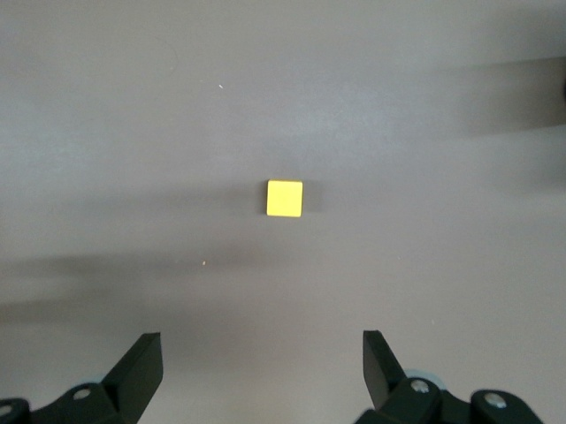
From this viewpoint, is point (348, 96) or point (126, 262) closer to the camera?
point (348, 96)

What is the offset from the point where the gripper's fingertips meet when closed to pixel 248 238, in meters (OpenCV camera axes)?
(-0.048, -0.021, 0.380)

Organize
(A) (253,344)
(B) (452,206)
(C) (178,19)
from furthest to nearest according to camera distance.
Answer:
(A) (253,344) → (B) (452,206) → (C) (178,19)

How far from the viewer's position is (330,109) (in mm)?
510

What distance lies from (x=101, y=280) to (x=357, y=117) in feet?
1.584

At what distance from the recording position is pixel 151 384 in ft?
0.449

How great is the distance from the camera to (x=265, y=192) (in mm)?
532

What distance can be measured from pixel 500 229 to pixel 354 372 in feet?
1.105

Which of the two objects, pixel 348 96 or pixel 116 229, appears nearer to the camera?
pixel 348 96

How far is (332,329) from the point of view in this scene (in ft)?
1.865

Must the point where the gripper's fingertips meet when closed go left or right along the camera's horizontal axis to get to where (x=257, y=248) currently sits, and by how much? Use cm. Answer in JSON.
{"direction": "left", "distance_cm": 3.3}

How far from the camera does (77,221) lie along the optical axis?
53.9 cm

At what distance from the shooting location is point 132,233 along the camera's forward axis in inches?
21.35

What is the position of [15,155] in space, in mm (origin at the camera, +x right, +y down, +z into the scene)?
(-415, -89, 521)

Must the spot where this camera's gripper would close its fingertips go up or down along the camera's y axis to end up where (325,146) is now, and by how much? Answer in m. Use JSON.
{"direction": "up", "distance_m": 0.162}

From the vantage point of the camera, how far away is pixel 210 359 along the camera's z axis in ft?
1.898

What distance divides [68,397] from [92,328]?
55.3 cm

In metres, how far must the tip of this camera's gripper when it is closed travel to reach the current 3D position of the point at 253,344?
0.443

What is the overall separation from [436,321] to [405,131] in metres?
0.317

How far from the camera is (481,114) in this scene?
0.509 meters

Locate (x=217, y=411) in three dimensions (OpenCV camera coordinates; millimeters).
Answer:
(-118, 347, 595)

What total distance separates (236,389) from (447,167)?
1.662 feet

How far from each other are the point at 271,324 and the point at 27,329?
409 mm

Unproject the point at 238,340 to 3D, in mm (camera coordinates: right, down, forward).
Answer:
(-79, 214, 572)

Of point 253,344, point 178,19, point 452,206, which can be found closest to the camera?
point 178,19

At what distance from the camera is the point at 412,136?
51.6 cm

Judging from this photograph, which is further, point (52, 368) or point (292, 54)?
point (52, 368)
